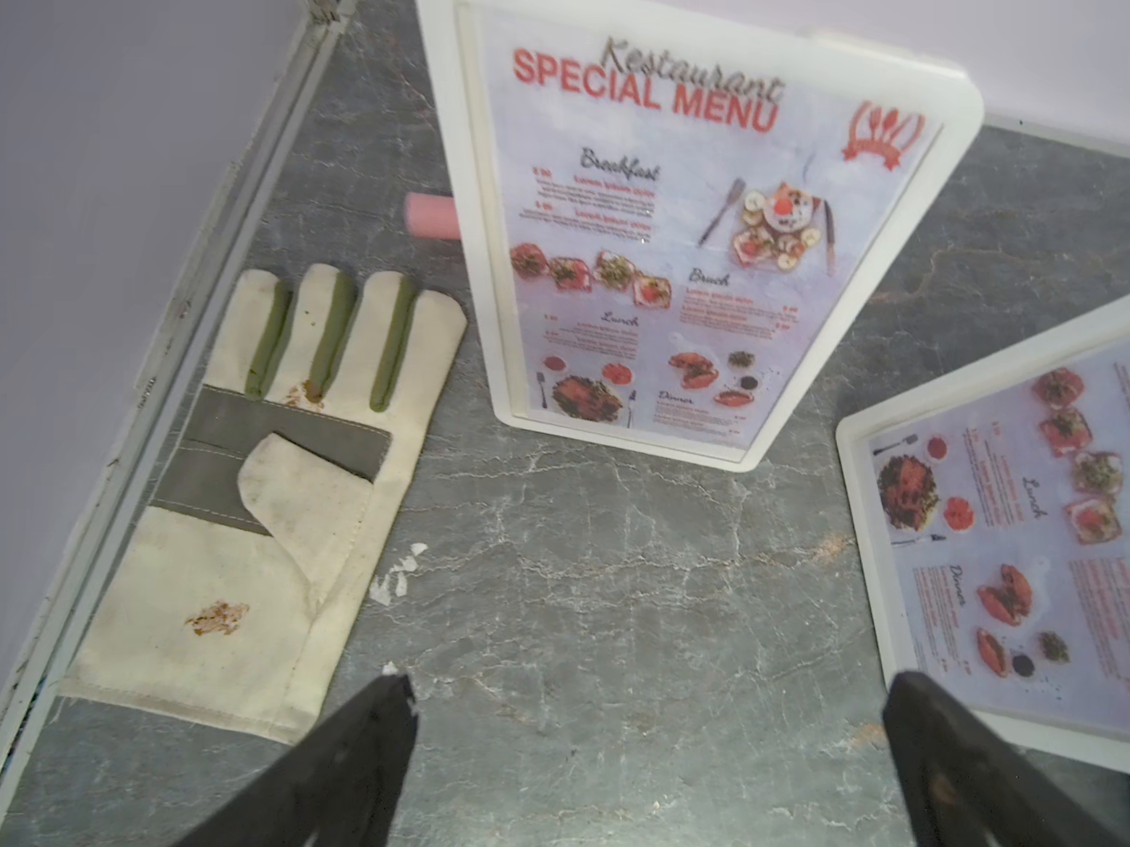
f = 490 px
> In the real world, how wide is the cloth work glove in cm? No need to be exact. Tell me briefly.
Measured across, the cloth work glove comes to 14 cm.
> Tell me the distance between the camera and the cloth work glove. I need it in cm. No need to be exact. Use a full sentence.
The cloth work glove lies at roughly 29 cm from the camera.
